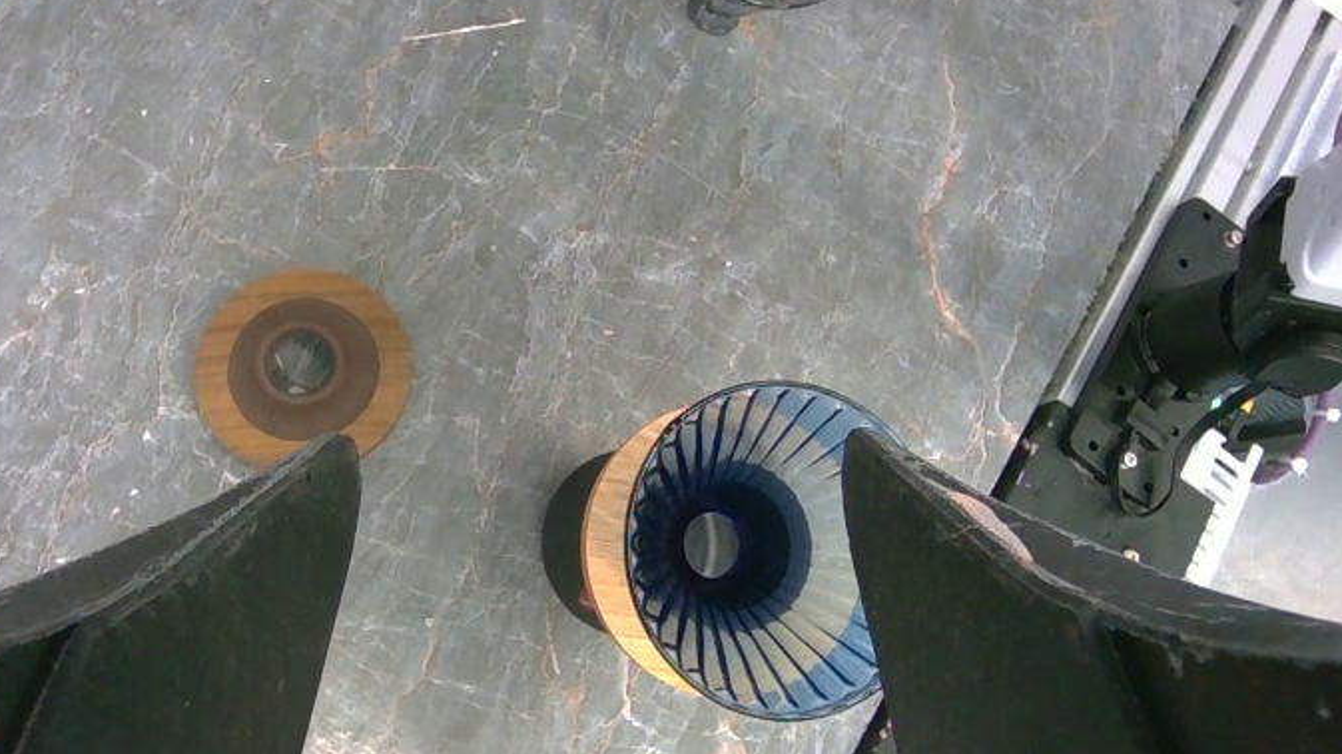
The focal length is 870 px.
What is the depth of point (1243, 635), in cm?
6.4
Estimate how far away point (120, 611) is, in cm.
7.7
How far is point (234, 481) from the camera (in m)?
0.406
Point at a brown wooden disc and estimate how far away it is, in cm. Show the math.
Position in the image: (304, 360)
Opposite edges: (196, 379), (409, 349)
Size in pixels = sqrt((409 - 196)**2 + (379 - 349)**2) = 215 px
True size ~ 9.9 cm
Distance from the camera = focal length * true size / size in pixels = 870 * 9.9 / 215 = 40.1 cm
